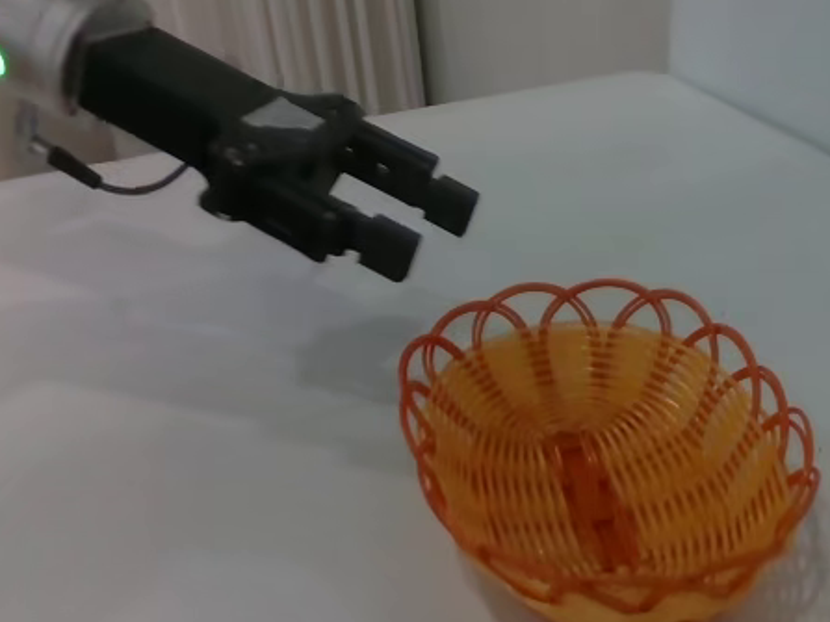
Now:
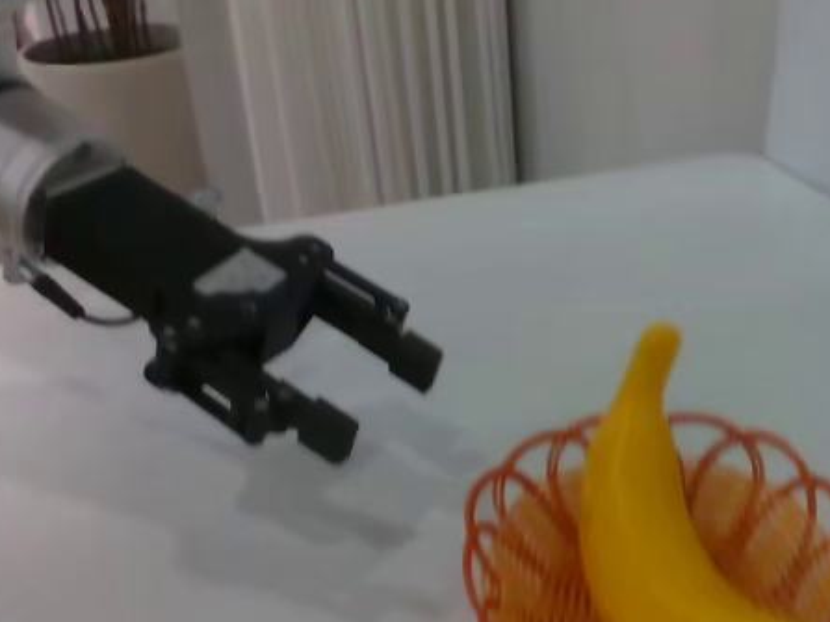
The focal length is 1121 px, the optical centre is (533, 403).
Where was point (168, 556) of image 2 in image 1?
[111, 442]
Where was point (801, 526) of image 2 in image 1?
[705, 370]
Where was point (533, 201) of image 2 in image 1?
[446, 118]
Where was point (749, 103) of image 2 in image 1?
[652, 29]
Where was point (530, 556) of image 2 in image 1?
[460, 414]
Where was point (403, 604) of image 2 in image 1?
[343, 470]
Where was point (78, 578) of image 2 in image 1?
[25, 466]
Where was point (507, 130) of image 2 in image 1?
[416, 74]
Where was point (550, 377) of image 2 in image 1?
[471, 272]
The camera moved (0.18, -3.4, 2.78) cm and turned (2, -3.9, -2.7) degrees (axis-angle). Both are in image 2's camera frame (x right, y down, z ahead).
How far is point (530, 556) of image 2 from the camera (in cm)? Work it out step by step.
Match in image 1: (460, 414)
Lens distortion: small
With the camera's turn undone = (460, 414) rotated by (-2, 3.9, 2.7) degrees = (535, 451)
Disparity in y = 451 - 556 = -105 px
Pixels from centre = 451 - 403 = 48 px
Depth = (focal length · move down - pixels from centre · move ahead) / disparity = (1121 · (-3.4) - 48 · 2.78) / (-105) = (-3811.4 - 133.44) / (-105) = -3944.84 / (-105) = 37.6 cm
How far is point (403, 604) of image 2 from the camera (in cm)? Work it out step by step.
Match in image 1: (343, 470)
Lens distortion: small
With the camera's turn undone = (343, 470) rotated by (-2, 3.9, 2.7) degrees = (416, 501)
Disparity in y = 501 - 604 = -103 px
Pixels from centre = 501 - 403 = 98 px
Depth = (focal length · move down - pixels from centre · move ahead) / disparity = (1121 · (-3.4) - 98 · 2.78) / (-103) = (-3811.4 - 272.44) / (-103) = -4083.84 / (-103) = 39.6 cm
